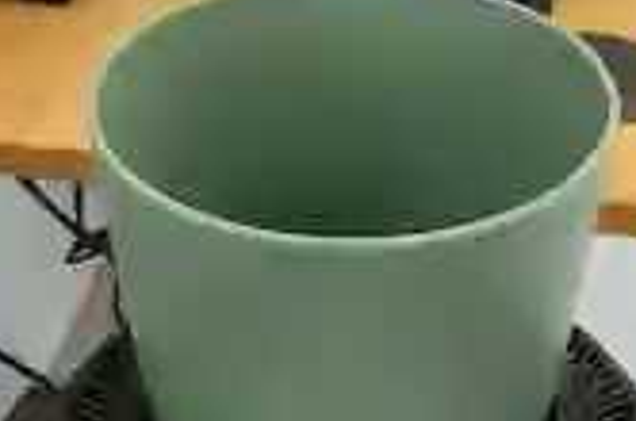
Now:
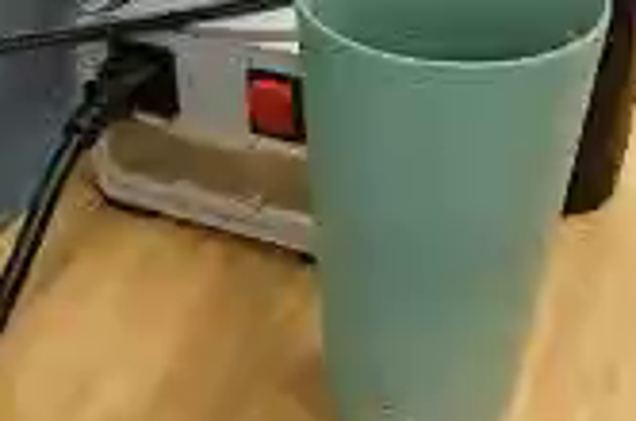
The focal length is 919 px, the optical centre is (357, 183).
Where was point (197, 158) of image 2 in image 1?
out of view
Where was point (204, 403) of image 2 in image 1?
out of view
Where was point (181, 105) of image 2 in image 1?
out of view
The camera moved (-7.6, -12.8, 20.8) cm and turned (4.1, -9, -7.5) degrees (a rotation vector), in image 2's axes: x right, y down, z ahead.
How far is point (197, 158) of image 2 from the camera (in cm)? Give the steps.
Match in image 1: out of view, so can't triangulate
Depth ≈ 40.8 cm
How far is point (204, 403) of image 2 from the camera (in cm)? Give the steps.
Match in image 1: out of view, so can't triangulate
Depth ≈ 35.0 cm
